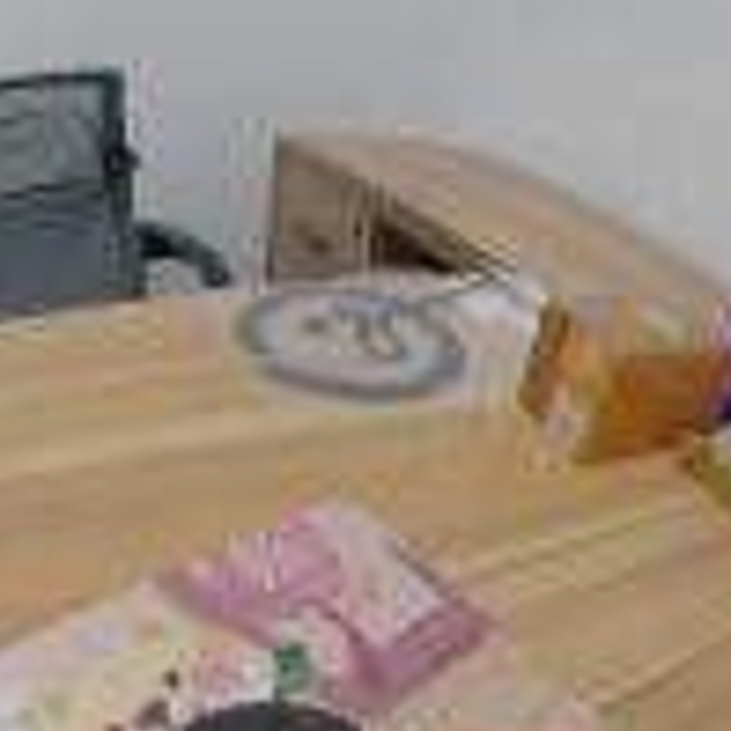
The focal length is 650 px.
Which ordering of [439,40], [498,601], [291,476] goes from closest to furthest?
[498,601], [291,476], [439,40]

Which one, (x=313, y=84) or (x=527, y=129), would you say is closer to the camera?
(x=527, y=129)

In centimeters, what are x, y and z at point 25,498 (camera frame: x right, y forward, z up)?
(-15.5, 26.3, -5.5)

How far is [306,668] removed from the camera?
211mm

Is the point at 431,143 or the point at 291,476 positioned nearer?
the point at 291,476

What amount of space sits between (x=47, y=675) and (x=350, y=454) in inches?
7.42

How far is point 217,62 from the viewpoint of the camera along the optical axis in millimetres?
1335

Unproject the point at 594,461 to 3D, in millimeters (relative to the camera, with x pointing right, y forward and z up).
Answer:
(137, 367, -51)

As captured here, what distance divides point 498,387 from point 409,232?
1.452ft

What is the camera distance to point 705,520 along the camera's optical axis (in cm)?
34.4

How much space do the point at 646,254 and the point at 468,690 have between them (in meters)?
0.834

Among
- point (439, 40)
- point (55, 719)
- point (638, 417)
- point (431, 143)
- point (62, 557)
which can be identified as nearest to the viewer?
point (55, 719)

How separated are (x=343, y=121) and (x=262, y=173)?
241 mm

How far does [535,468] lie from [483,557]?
0.087 meters

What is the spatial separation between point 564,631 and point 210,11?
143.6cm

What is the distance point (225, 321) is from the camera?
44.5cm

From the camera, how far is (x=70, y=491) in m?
0.273

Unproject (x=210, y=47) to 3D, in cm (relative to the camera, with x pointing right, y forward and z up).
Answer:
(-31.3, 131.0, 74.4)

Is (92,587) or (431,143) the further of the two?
(431,143)

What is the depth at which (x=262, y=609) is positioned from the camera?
0.231 m

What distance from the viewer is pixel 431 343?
1.515 ft

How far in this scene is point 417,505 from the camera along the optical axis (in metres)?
0.305

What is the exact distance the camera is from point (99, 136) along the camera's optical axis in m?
0.938
